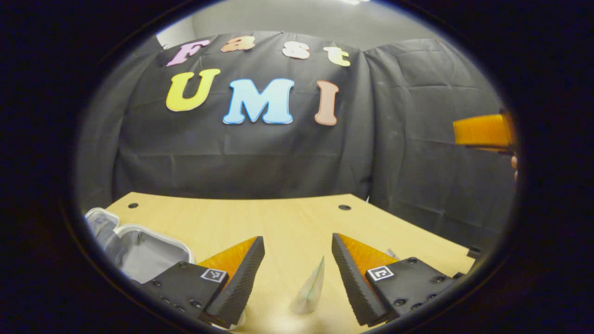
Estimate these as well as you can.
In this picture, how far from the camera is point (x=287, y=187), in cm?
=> 89.0
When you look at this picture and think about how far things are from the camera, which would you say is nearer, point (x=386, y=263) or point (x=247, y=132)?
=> point (x=386, y=263)
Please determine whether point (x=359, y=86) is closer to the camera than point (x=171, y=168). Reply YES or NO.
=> NO
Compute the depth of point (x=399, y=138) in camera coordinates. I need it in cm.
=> 76.9
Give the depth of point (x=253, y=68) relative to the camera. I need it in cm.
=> 77.8
